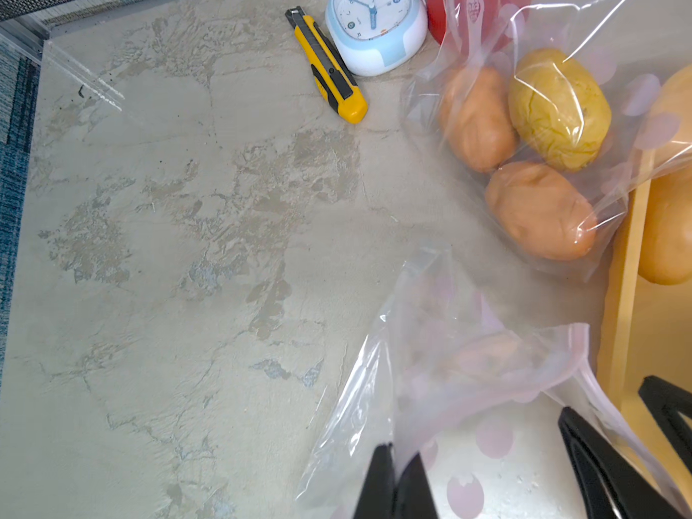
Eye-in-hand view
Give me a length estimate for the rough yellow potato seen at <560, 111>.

Approximately 0.084 m.

